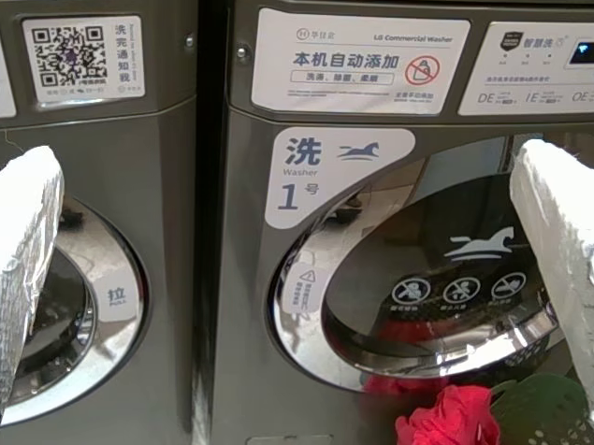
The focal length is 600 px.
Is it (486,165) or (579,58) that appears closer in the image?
(579,58)

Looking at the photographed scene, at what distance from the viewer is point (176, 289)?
2.676 feet

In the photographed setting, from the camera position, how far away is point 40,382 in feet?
2.851

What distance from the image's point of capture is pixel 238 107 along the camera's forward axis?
1.997ft

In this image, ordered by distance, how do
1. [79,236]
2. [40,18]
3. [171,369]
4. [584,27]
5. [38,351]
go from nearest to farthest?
1. [40,18]
2. [584,27]
3. [79,236]
4. [38,351]
5. [171,369]

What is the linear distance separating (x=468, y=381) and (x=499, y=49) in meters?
0.629

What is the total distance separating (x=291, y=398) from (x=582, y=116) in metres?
0.622

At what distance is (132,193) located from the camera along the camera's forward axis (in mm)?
660

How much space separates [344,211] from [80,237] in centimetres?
30.8

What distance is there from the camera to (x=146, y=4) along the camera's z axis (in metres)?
0.506

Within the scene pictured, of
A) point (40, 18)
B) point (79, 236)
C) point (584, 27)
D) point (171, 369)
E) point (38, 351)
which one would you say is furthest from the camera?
point (171, 369)

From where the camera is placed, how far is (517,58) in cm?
58.7

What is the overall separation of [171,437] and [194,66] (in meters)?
0.769

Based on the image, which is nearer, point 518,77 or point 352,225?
point 518,77

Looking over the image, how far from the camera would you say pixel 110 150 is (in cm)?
60.7

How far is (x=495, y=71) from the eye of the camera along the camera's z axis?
594 mm

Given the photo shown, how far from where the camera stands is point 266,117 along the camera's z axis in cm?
60.5

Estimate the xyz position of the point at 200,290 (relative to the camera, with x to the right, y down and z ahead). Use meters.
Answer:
(-0.148, 0.101, 0.917)

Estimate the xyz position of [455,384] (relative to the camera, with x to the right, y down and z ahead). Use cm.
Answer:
(25.3, 26.2, 103.3)

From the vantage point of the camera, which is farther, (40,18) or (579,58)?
(579,58)

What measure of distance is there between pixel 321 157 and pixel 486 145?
18.2cm

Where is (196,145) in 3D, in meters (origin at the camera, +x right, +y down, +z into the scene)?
(-0.122, -0.094, 0.725)

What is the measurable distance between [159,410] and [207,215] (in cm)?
42.3
